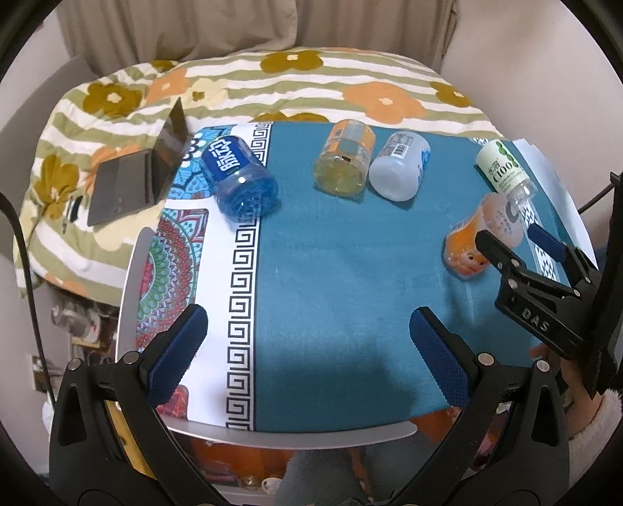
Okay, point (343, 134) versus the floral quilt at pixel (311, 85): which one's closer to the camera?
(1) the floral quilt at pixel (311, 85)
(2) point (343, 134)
(2) point (343, 134)
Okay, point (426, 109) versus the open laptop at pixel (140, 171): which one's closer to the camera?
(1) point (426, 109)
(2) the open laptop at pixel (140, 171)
(2) the open laptop at pixel (140, 171)
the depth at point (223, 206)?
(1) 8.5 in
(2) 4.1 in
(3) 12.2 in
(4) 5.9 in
(1) 8.5 in
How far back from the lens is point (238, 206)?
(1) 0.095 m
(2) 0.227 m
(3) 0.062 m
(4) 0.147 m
(2) 0.227 m
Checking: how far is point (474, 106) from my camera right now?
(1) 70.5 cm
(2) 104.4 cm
(1) 70.5 cm
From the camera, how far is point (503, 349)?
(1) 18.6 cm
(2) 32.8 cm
(1) 18.6 cm
